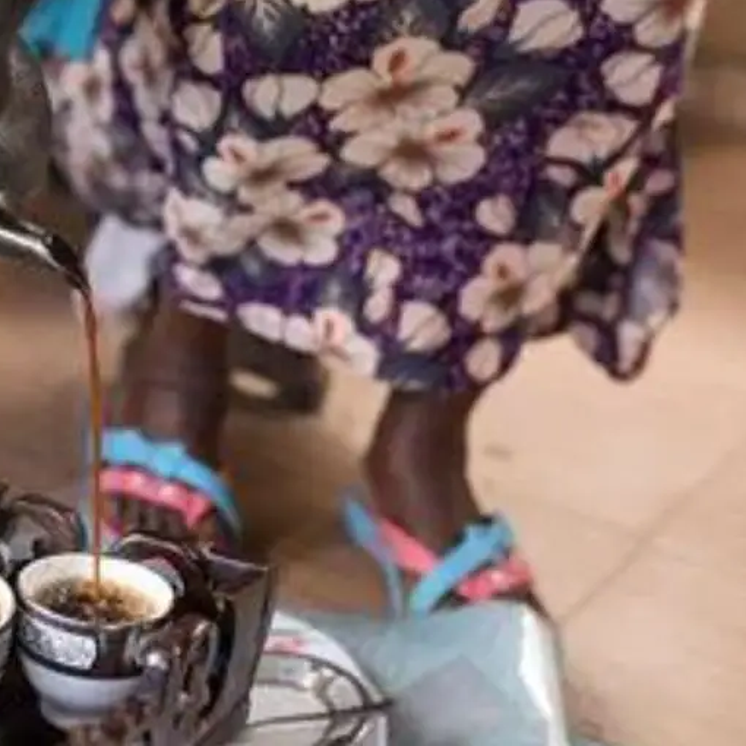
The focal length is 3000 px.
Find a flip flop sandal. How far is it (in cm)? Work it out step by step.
Pixel: (443, 571)
Edge pixels: (350, 540), (531, 579)
Apparent size = sqrt((531 - 350)^2 + (579 - 540)^2) = 185 px
Actual size ≈ 11.3 cm
Distance = focal length * actual size / apparent size = 3000 * 11.3 / 185 = 183.2 cm
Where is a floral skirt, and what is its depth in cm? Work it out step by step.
Pixel: (417, 104)
Edge pixels: (85, 199), (696, 25)
Apparent size = sqrt((696 - 85)^2 + (199 - 25)^2) = 635 px
Actual size ≈ 37.6 cm
Distance = focal length * actual size / apparent size = 3000 * 37.6 / 635 = 177.6 cm
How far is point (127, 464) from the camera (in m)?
1.900
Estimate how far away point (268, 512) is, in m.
2.018
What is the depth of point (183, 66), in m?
1.802
